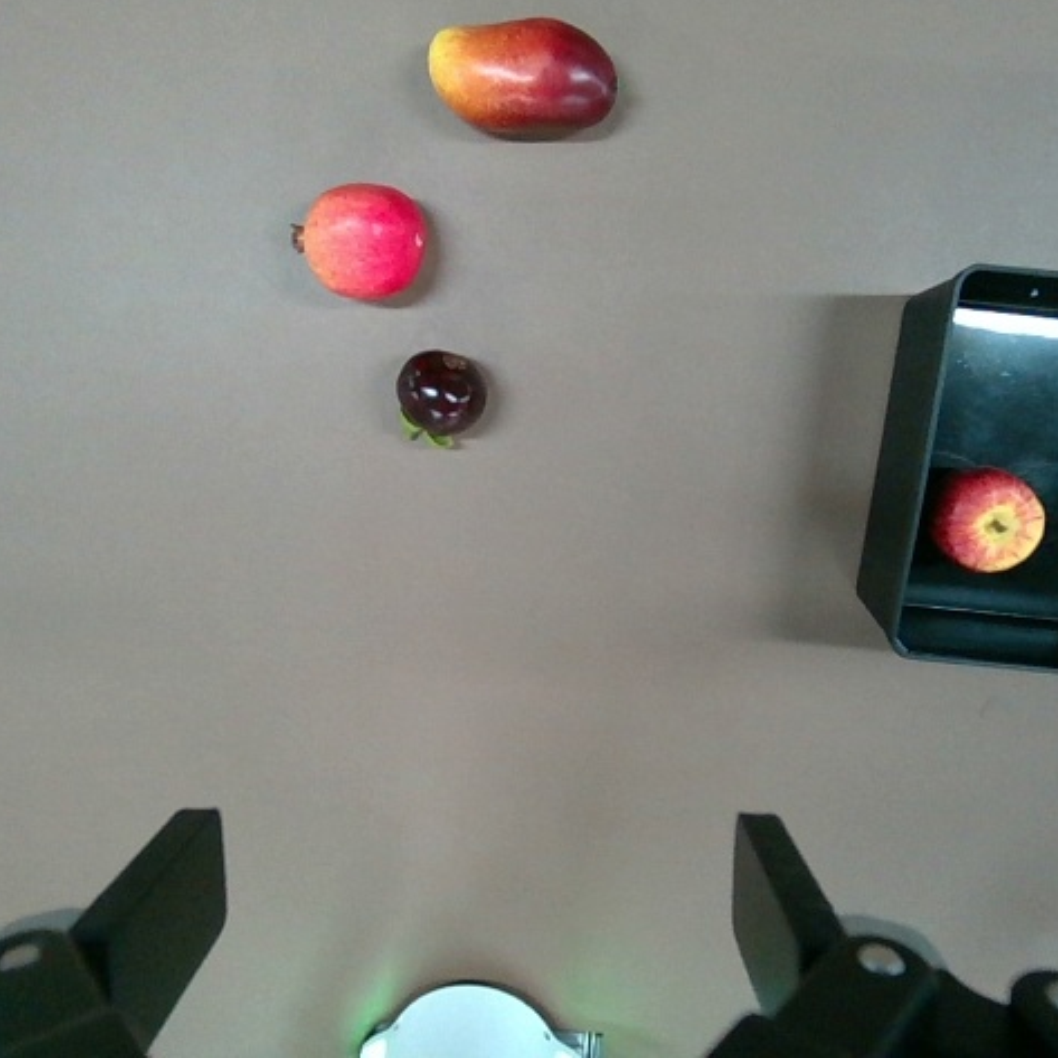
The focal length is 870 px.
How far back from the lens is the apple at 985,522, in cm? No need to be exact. 56 cm
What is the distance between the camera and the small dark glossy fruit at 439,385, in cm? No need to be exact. 58 cm
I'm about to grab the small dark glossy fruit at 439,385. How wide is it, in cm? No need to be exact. 6 cm
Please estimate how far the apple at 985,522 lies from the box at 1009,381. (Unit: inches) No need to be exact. 5 in
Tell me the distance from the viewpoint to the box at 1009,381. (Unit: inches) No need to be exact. 24 in
